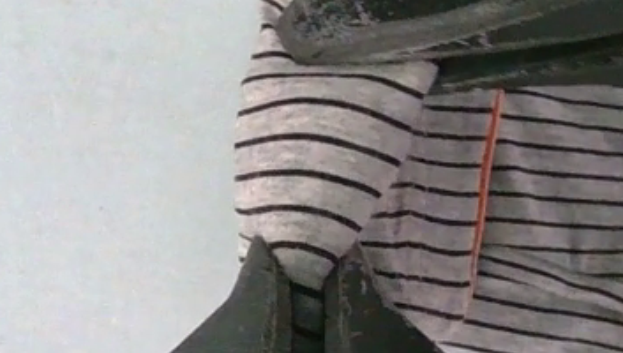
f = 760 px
[request] The spot at column 120, row 9 is how far from the spot at column 7, row 136?
[A] 1.9 centimetres
[B] 3.9 centimetres
[reply] [B] 3.9 centimetres
[request] Can you tell how far the spot at column 120, row 9 is from the camera?
[A] 5.5 centimetres
[B] 17.6 centimetres
[C] 9.8 centimetres
[reply] [B] 17.6 centimetres
[request] How far off is the spot at column 586, row 345 from whoever took this picture?
[A] 12.1 centimetres
[B] 7.7 centimetres
[C] 19.0 centimetres
[D] 4.9 centimetres
[reply] [C] 19.0 centimetres
[request] how far between the spot at column 586, row 345 and the spot at column 143, row 2
[A] 49.8 centimetres
[B] 32.4 centimetres
[C] 21.1 centimetres
[D] 13.7 centimetres
[reply] [D] 13.7 centimetres
[request] distance the spot at column 22, row 300 and the spot at column 103, row 253
[reply] 2.2 centimetres
[request] What distance separates the spot at column 103, row 253 from the camera?
[A] 28.9 centimetres
[B] 18.3 centimetres
[reply] [B] 18.3 centimetres
